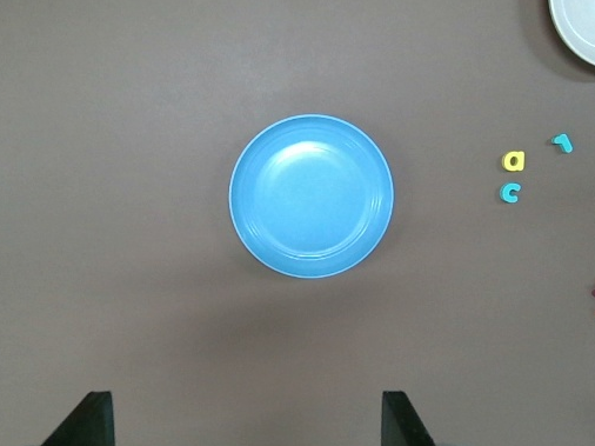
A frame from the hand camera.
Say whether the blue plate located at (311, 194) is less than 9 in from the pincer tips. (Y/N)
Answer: N.
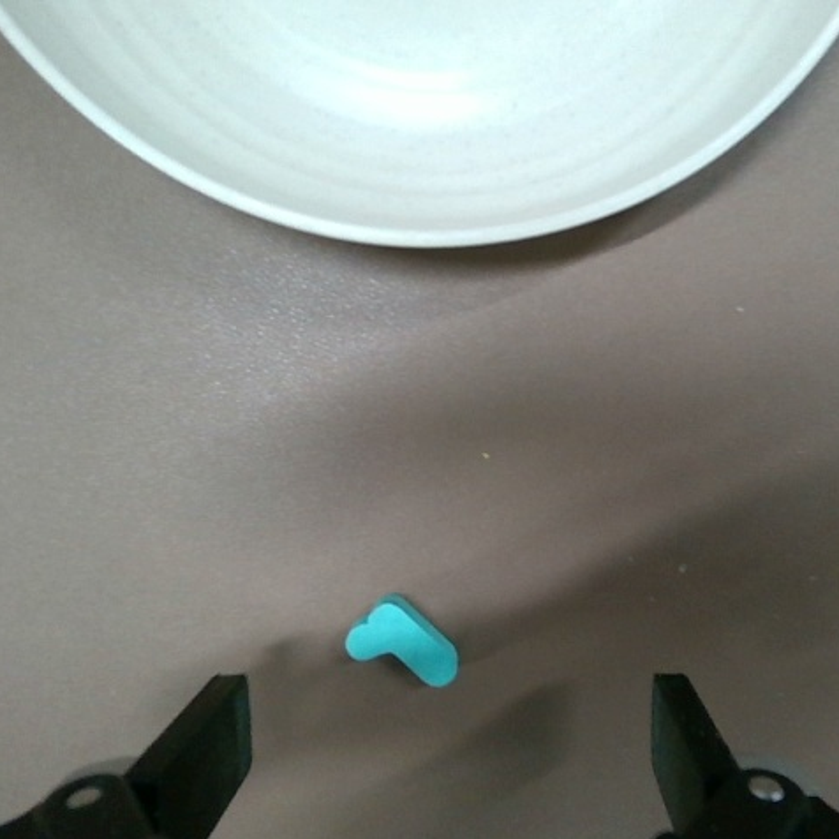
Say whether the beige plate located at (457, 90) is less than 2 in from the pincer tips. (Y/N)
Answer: N.
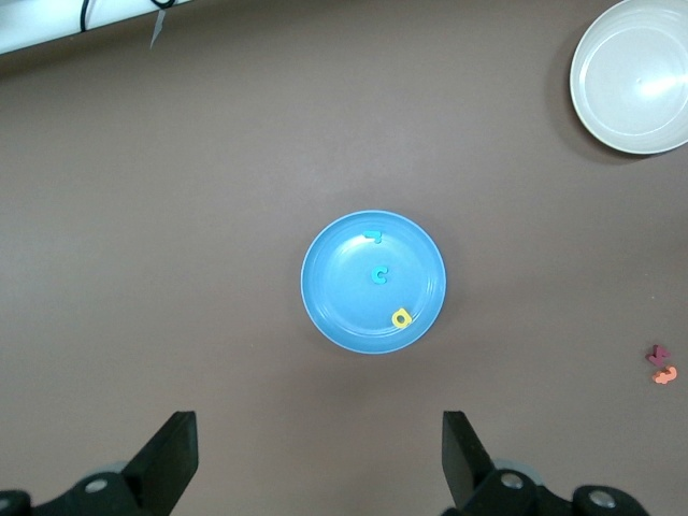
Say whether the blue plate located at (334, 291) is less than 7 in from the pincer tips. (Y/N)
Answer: N.
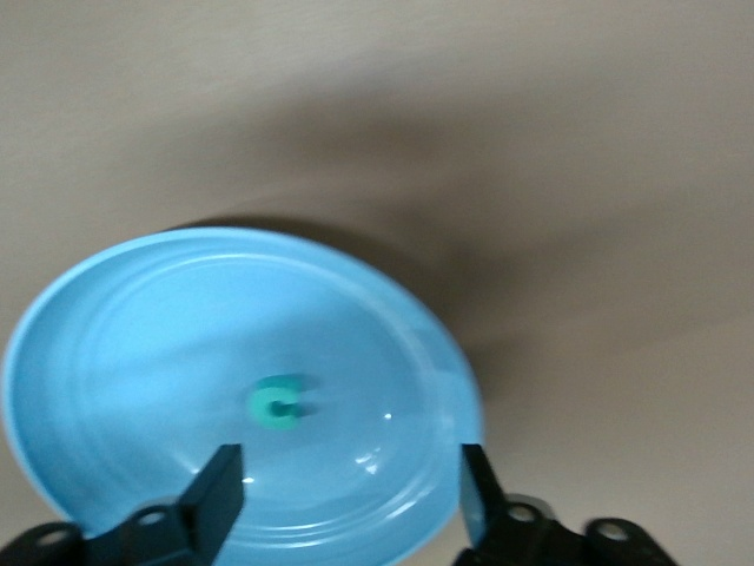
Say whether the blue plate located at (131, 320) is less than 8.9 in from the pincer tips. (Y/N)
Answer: Y.
